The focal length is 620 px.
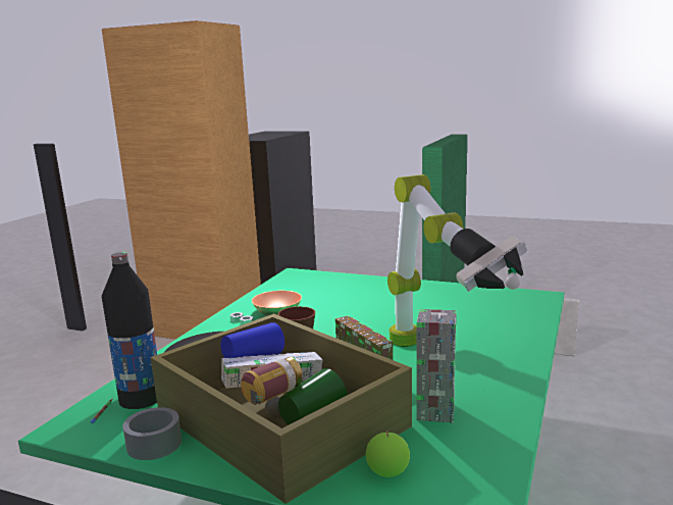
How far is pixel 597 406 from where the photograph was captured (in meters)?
2.32

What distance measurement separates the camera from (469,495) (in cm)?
94.2

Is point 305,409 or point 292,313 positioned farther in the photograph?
point 292,313

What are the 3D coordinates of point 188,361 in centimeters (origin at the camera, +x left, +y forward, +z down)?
(29.7, 123.4, 21.8)

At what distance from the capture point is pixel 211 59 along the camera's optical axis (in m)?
2.69

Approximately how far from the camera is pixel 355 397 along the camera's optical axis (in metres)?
1.01

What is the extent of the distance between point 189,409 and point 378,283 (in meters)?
0.93

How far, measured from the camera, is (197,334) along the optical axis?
1.60 meters

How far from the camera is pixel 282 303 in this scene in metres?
1.76

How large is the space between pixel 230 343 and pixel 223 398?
0.581 feet

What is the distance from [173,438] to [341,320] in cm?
47.4

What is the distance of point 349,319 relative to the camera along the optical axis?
1.42 metres

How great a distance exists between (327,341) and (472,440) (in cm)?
33.8

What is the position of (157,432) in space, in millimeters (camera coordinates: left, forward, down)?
(310, 1063, 310)

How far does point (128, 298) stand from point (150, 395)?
0.21 m

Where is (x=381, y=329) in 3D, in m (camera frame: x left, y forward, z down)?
(-0.116, 1.583, 0.197)

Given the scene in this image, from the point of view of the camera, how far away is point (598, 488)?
186.5cm

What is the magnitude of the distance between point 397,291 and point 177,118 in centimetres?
168.7

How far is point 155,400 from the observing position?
1255mm
